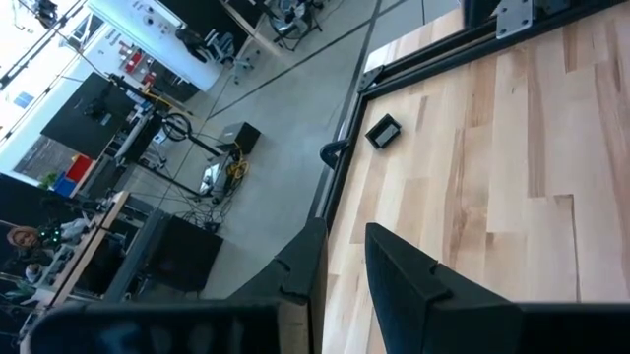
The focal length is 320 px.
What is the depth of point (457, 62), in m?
0.57
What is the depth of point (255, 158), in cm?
317.3
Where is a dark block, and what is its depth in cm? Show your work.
Position in the image: (241, 134)
Edge pixels: (233, 149), (246, 123)
Span in pixels = sqrt((246 - 233)^2 + (149 - 123)^2) = 29 px
Real span ≈ 29.7 cm
Depth = focal length * real span / span in pixels = 320 * 29.7 / 29 = 327.7 cm
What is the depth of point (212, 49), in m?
4.74
